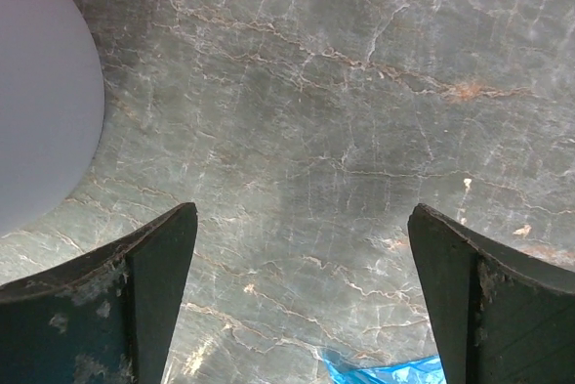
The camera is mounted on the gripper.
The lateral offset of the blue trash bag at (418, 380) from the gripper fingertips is 7.9 centimetres right.
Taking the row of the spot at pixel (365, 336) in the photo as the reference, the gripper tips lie above it.
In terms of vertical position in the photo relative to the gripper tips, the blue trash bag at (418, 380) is further down.
